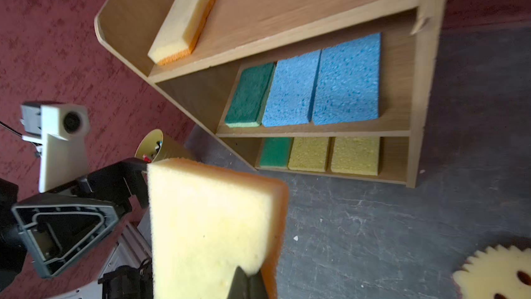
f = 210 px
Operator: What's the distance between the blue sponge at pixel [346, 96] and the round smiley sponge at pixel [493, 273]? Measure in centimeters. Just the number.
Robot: 25.4
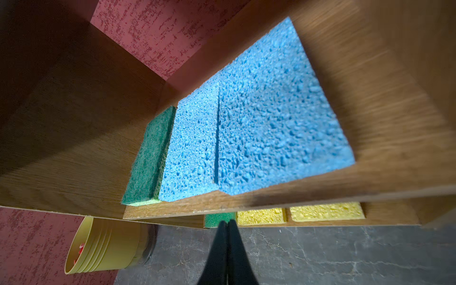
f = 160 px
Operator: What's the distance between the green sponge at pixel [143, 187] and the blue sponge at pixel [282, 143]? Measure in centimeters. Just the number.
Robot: 15.3
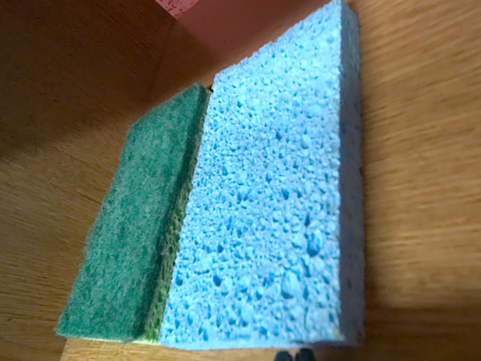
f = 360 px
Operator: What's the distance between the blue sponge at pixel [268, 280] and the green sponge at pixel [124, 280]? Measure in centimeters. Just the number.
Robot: 7.7
